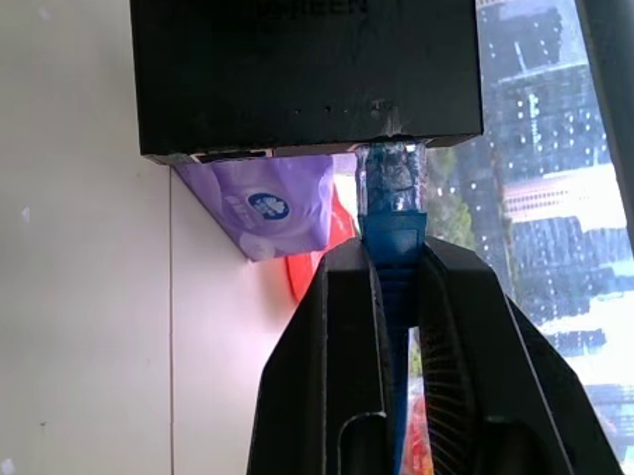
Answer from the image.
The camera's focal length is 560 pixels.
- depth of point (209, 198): 14.0 in
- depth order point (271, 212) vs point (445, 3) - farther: point (271, 212)
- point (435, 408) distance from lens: 3.0 in
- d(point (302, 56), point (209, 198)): 11.1 in
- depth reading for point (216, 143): 3.3 in
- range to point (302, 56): 3.2 in
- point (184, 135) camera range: 3.3 in
